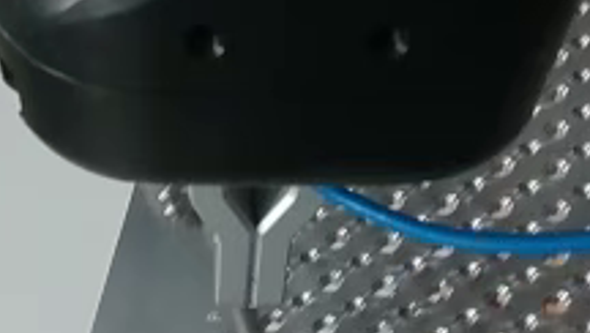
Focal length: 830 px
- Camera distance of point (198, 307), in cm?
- I'd estimate 32.3 centimeters.
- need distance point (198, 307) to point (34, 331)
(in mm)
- Straight line: 73 millimeters.
